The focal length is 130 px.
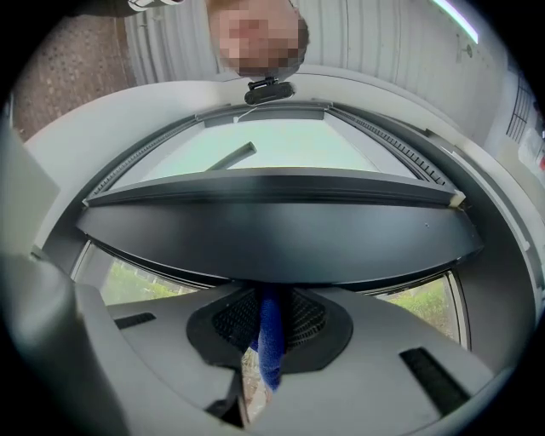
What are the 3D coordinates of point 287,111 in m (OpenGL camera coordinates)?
(0.093, 0.623, -0.651)

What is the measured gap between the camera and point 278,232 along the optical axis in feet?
0.309

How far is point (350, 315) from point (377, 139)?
408 mm

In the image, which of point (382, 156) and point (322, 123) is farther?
point (322, 123)

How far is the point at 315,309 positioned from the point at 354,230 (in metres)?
0.064

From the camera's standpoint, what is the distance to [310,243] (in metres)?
0.088

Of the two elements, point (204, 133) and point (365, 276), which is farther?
point (204, 133)

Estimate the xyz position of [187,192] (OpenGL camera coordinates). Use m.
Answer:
(-0.088, 0.023, -0.120)

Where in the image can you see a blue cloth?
(272,341)

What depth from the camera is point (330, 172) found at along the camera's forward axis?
4.13 inches

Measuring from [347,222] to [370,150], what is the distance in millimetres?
346

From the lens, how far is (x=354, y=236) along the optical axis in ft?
0.286

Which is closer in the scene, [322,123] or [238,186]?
[238,186]

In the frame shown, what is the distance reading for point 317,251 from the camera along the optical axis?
83mm

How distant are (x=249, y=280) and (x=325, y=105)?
0.931m

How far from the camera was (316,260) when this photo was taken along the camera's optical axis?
0.317ft

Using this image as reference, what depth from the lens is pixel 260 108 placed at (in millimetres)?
650

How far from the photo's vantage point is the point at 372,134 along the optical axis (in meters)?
0.275
